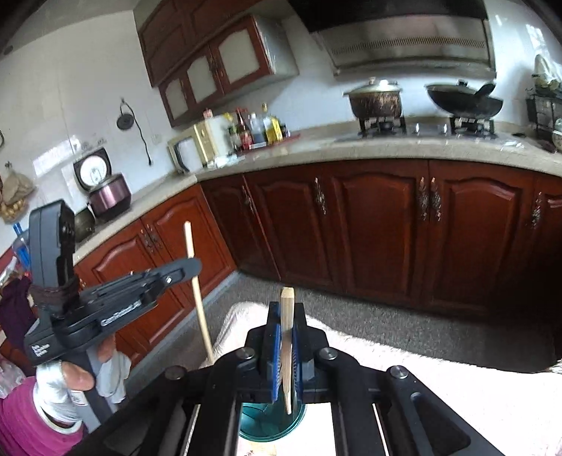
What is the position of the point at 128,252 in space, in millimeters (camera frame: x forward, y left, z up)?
(981, 776, -106)

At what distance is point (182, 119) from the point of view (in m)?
1.531

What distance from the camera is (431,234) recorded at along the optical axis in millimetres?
694

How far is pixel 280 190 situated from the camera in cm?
100.2

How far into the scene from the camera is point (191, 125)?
171.5 cm

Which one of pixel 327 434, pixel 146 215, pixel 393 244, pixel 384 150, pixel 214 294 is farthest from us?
pixel 214 294

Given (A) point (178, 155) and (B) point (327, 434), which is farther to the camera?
(A) point (178, 155)

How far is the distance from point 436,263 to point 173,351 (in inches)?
56.71

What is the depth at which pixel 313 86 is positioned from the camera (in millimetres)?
1180

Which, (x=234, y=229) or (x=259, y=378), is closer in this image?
(x=259, y=378)

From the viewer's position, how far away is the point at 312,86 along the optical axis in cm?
118.2

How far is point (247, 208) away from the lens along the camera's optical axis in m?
1.183

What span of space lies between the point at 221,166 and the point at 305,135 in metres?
0.505

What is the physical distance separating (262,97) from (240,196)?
0.785m

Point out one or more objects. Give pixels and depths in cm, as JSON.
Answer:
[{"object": "cup", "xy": [268, 421], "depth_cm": 22.6}]

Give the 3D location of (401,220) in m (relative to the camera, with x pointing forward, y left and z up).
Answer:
(0.748, -0.433, 0.033)

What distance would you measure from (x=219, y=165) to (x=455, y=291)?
126.9 cm

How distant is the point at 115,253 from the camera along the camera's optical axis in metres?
0.923
